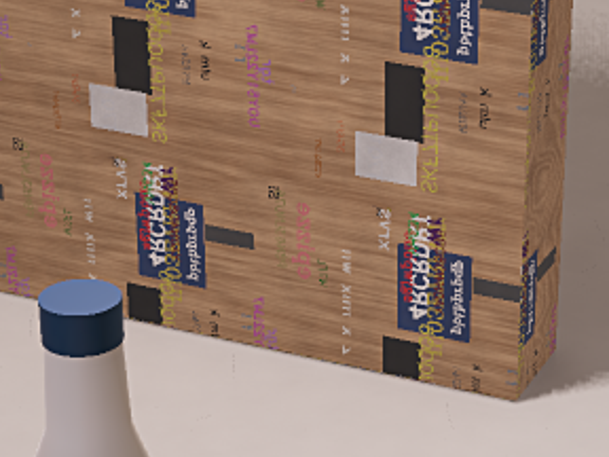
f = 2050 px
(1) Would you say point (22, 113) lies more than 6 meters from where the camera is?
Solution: no
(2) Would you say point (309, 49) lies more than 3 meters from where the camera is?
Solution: no
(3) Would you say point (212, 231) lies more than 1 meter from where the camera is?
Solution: yes
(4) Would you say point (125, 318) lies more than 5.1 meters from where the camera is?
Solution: no
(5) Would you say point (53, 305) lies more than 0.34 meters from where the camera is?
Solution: yes
